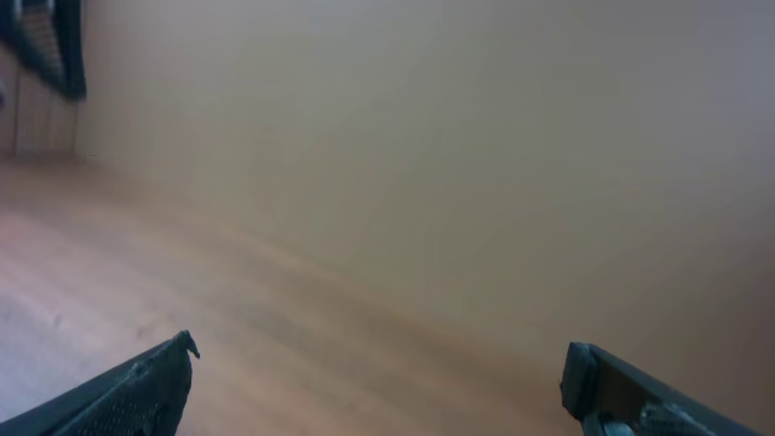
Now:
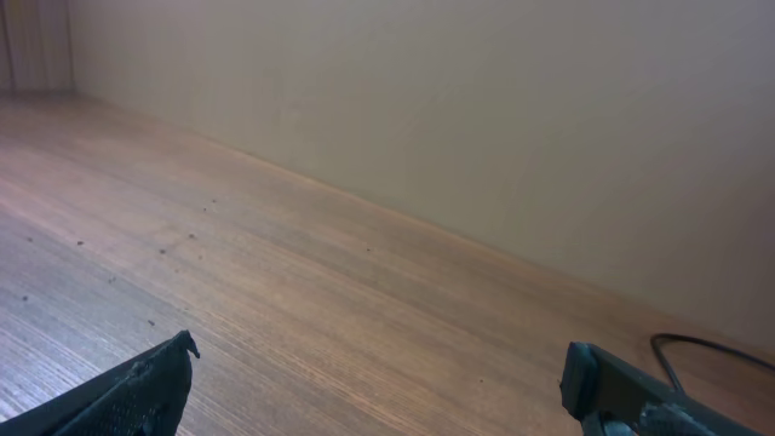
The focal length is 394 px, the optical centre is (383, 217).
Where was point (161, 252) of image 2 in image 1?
[139, 333]
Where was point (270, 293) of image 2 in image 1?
[243, 381]
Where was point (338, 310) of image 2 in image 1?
[309, 401]
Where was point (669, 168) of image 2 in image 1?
[628, 270]
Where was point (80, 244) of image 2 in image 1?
[58, 321]
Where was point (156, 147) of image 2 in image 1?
[146, 217]
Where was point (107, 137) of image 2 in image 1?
[99, 205]
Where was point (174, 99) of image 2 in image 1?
[170, 171]
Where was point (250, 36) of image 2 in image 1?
[248, 121]
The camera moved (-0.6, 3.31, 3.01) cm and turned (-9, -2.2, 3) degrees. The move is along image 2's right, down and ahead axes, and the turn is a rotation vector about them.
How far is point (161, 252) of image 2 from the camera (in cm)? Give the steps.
Same point in image 1: (139, 333)
Lens distortion: small
With the camera's turn undone = (139, 333) rotated by (9, 2.2, -3) degrees = (172, 278)
Parallax in y = 278 − 252 = 26 px
Pixels from centre = 278 − 217 = 61 px
Depth = (focal length × move down − pixels from centre × move ahead) / parallax = (394 × 3.31 − 61 × 3.01) / 26 = (1304.14 − 183.61) / 26 = 1120.53 / 26 = 43.1 cm
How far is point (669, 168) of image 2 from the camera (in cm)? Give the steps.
Same point in image 1: (628, 270)
Lens distortion: small
With the camera's turn undone = (628, 270) rotated by (9, 2.2, -3) degrees = (649, 195)
Parallax in y = 195 − 168 = 27 px
Pixels from centre = 195 − 217 = -22 px
Depth = (focal length × move down − pixels from centre × move ahead) / parallax = (394 × 3.31 − (-22) × 3.01) / 27 = (1304.14 − (-66.22)) / 27 = 1370.36 / 27 = 50.8 cm
